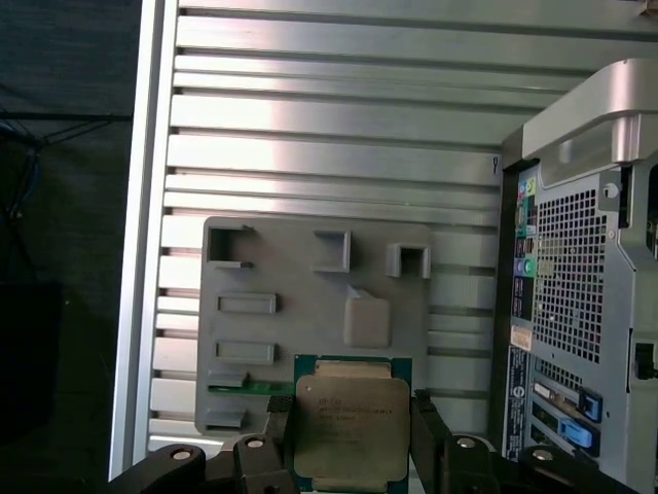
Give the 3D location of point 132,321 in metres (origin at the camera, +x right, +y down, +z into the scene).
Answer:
(-0.192, 0.069, 0.399)

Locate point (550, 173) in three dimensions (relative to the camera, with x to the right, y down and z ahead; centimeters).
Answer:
(17.8, -6.2, 32.2)

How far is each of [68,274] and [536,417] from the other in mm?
1346

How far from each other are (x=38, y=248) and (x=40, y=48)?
64.7 centimetres

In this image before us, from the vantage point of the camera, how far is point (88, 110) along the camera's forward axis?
4.239 ft

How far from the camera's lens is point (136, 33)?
129.7 centimetres

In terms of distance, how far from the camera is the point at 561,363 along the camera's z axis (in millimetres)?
287

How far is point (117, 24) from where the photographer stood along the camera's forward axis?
4.269ft

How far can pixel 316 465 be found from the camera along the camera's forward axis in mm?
150

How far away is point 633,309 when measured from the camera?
22.2cm

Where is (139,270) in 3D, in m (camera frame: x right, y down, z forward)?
(-0.186, 0.019, 0.402)

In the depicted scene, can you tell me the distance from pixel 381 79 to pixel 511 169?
15.1cm

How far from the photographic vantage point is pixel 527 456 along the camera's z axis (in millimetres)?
106

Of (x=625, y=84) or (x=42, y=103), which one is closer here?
(x=625, y=84)

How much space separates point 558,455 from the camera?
0.346 feet

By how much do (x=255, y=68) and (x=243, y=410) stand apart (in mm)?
332

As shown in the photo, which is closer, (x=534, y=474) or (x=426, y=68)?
(x=534, y=474)

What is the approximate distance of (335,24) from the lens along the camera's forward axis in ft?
1.320

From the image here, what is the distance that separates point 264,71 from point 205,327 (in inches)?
10.12

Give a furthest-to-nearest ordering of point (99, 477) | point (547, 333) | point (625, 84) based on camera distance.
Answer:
point (99, 477)
point (547, 333)
point (625, 84)

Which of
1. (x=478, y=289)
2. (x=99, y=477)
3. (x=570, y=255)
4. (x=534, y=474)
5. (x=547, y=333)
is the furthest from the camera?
(x=99, y=477)

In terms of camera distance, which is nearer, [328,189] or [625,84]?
[625,84]

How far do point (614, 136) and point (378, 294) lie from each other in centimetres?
22.2
